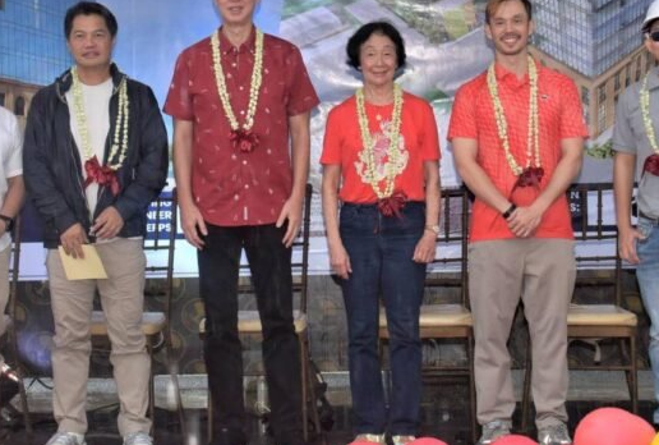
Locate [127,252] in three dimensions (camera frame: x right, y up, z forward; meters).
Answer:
(-0.72, -0.11, 3.57)

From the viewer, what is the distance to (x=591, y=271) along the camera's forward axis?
14.5 feet

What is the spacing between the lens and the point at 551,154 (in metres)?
3.42

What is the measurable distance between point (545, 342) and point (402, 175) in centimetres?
76

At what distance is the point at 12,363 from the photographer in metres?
4.46

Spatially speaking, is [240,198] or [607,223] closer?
[240,198]

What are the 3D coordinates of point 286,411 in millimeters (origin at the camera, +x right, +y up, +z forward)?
(-149, -656, 3498)

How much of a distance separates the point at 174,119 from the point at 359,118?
652 millimetres

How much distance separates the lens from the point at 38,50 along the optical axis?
438 centimetres

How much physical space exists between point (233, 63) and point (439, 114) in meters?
1.18

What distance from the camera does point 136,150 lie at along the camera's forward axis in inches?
141

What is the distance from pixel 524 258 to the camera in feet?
11.3

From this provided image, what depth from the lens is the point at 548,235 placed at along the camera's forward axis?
3403 millimetres

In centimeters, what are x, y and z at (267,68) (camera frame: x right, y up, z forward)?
(-22, 54, 347)

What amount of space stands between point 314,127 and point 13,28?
140 centimetres

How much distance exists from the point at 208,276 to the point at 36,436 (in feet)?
3.97

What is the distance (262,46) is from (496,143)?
0.89m

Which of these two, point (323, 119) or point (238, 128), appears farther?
point (323, 119)

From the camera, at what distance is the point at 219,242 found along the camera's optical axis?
3.43m

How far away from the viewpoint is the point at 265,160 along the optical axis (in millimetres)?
3424

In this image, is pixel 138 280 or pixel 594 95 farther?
pixel 594 95
